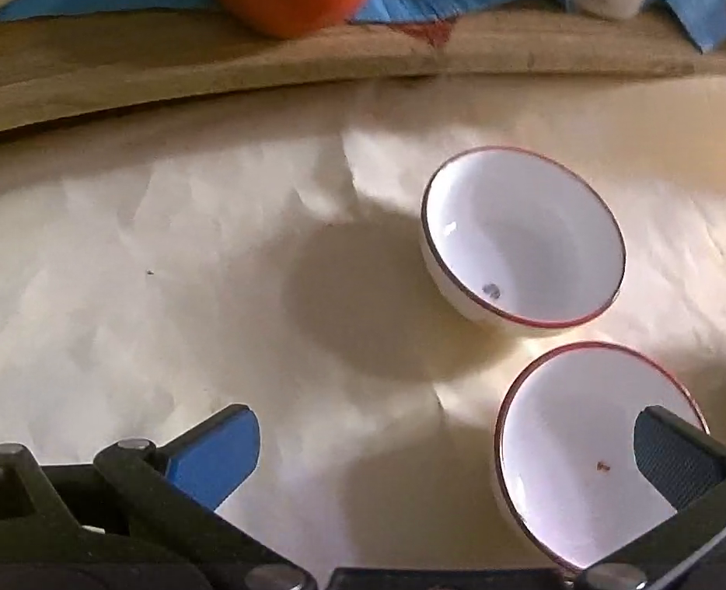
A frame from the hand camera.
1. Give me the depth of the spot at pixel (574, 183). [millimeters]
249
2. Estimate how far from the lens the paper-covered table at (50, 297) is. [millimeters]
216
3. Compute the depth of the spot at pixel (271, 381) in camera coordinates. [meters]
0.217
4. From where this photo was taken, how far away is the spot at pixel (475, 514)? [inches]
7.9
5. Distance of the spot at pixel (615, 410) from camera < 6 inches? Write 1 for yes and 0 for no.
0
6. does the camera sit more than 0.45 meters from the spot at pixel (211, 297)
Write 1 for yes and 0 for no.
0
